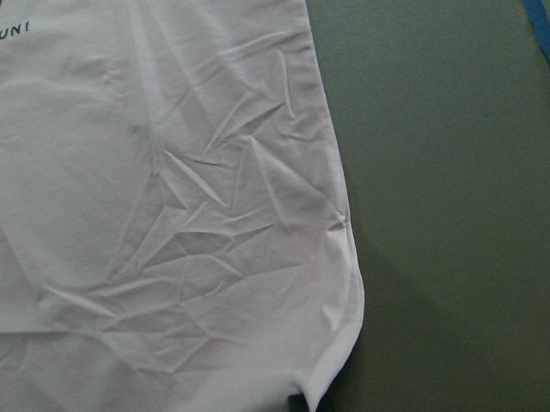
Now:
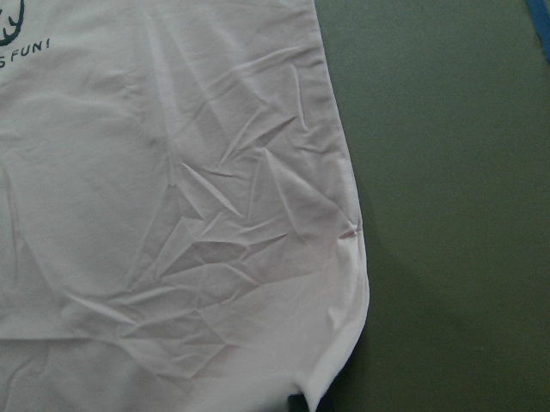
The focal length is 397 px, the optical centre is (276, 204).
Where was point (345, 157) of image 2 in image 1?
[333, 145]
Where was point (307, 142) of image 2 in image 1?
[294, 129]
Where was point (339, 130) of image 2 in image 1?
[326, 117]
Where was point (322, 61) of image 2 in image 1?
[310, 46]
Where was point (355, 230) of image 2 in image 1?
[343, 221]
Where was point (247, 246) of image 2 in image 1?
[232, 237]
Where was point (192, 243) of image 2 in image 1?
[175, 233]
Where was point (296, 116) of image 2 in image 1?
[283, 103]
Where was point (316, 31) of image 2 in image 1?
[304, 15]
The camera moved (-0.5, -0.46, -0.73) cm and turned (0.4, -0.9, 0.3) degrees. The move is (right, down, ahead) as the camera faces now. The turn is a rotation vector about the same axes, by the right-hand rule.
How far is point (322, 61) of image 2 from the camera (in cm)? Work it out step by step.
Same point in image 1: (310, 46)
Lens distortion: small
Corrected for the turn = (310, 46) rotated by (-0.4, 0.9, -0.3) degrees = (315, 49)
Disparity in y = 49 - 61 = -12 px
Pixels from centre = 49 - 204 = -155 px
Depth = (focal length * move down - pixels from centre * move ahead) / disparity = (397 * (-0.46) - (-155) * (-0.73)) / (-12) = (-182.62 - 113.15) / (-12) = -295.77 / (-12) = 24.6 cm
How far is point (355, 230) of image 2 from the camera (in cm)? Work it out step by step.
Same point in image 1: (343, 221)
Lens distortion: small
Corrected for the turn = (343, 221) rotated by (-0.4, 0.9, -0.3) degrees = (350, 223)
Disparity in y = 223 - 230 = -7 px, too small to triangulate
Estimated depth ~ 24.0 cm
